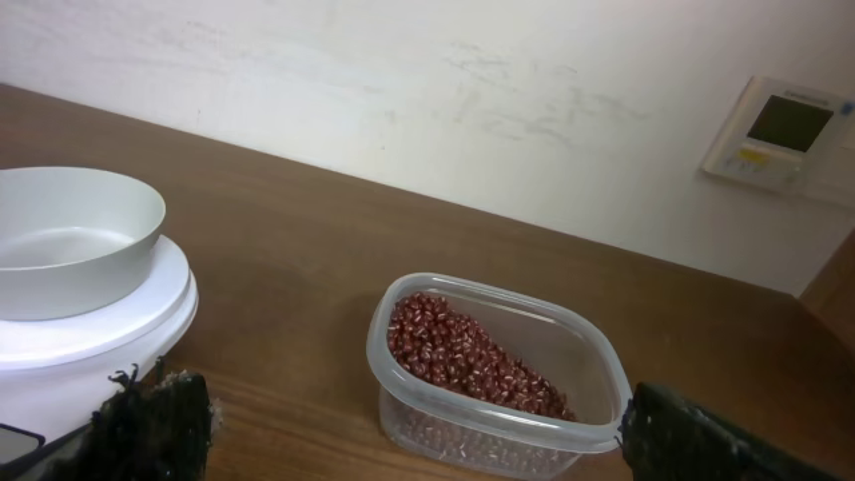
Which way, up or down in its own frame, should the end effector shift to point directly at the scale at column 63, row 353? down
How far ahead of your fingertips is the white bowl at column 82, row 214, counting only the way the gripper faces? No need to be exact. 21 centimeters
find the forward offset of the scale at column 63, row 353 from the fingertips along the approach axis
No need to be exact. 11 centimeters
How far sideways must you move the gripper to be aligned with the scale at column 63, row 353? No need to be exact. left: 20 centimeters
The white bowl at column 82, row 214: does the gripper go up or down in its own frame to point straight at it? down
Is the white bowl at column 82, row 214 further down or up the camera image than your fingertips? up
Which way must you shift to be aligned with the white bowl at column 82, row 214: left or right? left
